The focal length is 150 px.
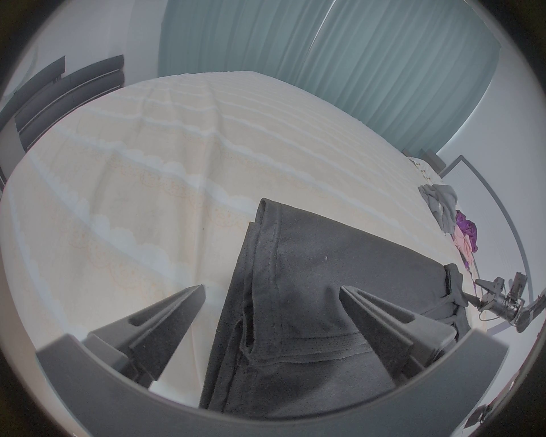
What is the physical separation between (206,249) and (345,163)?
0.888 feet

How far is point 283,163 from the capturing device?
0.178m

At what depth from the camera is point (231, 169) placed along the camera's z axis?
142mm

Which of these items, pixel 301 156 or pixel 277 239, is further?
pixel 301 156

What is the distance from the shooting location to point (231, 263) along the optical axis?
0.097 meters

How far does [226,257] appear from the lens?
0.098 metres

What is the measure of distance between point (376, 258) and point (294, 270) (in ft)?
0.318

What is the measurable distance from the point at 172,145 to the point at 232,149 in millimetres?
69

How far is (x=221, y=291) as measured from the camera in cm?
8.5

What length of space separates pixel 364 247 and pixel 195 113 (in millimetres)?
290

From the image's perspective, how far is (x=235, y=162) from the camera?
15.0 centimetres

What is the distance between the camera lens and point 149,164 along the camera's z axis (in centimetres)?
11.2

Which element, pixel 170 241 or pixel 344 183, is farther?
pixel 344 183

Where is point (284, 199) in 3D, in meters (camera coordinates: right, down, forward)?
(0.013, -0.019, 0.145)

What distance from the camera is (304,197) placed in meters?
0.156

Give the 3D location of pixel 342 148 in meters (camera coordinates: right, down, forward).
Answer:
(0.161, -0.160, 0.297)

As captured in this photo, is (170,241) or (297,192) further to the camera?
(297,192)

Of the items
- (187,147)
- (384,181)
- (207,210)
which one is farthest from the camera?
(384,181)

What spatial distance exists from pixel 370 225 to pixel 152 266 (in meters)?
0.231

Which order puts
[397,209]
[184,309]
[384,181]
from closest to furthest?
[184,309], [397,209], [384,181]

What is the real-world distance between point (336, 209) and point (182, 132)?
21.1 cm

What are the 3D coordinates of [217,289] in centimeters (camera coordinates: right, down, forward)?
(-3.4, 4.5, 8.5)

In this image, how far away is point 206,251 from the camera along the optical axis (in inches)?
3.76
